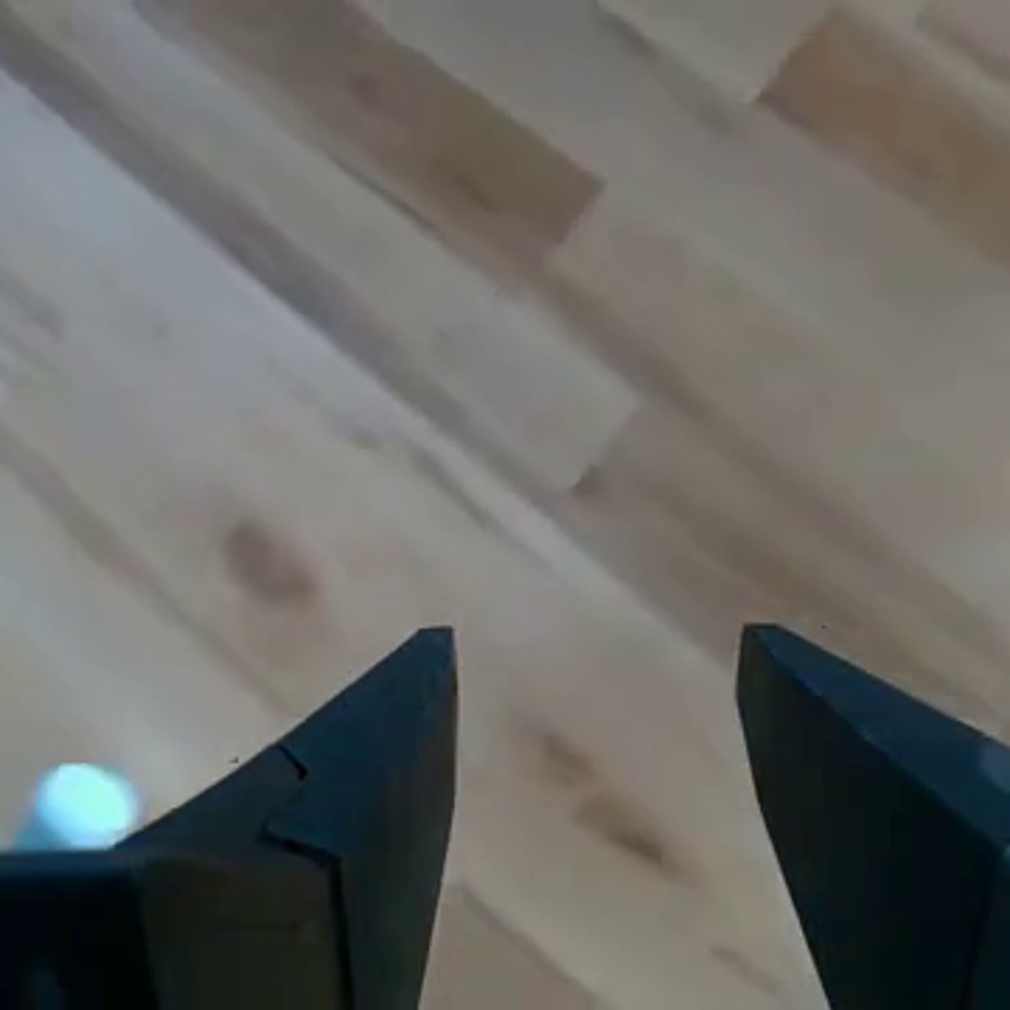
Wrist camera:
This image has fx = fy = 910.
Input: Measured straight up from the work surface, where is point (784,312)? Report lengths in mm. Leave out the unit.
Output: 0
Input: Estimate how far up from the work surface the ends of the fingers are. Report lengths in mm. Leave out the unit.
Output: 145
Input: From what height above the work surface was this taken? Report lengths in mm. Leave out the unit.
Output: 256
